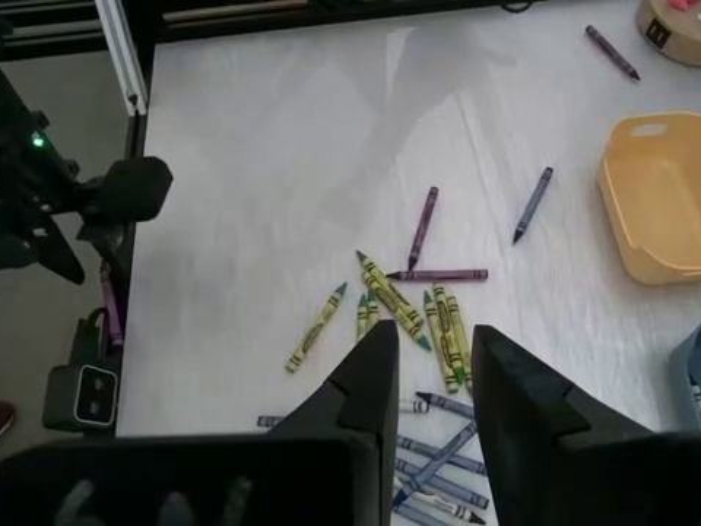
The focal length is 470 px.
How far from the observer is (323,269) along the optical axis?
44.7 cm

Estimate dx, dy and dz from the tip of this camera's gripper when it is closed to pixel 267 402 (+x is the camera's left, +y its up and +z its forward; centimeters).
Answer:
(8.9, -9.8, 29.6)

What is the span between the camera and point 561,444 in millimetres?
61

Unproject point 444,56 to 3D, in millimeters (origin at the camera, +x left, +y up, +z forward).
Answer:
(-110, 239, 538)

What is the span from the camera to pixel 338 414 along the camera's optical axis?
0.064 m

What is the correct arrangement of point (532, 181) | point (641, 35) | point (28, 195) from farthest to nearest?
point (641, 35)
point (532, 181)
point (28, 195)

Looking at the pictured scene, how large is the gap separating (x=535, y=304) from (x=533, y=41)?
325mm

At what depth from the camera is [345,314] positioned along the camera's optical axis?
1.402ft

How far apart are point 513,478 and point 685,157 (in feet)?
1.593

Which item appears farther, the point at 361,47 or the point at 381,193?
the point at 361,47

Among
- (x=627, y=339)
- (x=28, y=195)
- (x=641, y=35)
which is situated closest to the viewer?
(x=28, y=195)

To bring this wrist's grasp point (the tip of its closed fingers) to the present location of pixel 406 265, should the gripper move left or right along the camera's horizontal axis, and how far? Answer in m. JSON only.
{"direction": "right", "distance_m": 0.033}

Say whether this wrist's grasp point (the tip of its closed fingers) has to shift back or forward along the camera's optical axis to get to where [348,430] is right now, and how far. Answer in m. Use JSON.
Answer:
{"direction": "back", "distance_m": 0.048}

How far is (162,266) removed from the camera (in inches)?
18.34

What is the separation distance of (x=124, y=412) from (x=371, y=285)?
0.769 feet

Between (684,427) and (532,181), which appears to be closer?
(684,427)

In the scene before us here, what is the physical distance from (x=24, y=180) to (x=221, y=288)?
0.566ft

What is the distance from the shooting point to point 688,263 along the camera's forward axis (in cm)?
40.7

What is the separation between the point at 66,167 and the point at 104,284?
0.404 ft

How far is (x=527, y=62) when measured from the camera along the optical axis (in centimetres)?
52.5

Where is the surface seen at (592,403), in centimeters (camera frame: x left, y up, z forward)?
(-3.5, -2.0, 6.5)

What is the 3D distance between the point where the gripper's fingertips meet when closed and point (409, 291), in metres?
0.325

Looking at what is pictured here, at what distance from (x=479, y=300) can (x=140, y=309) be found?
310 millimetres

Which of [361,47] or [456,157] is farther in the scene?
[361,47]

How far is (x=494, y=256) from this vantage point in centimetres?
43.6

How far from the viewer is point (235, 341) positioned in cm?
42.9

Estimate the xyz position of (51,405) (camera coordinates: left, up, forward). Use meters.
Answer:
(0.218, -0.105, 0.364)
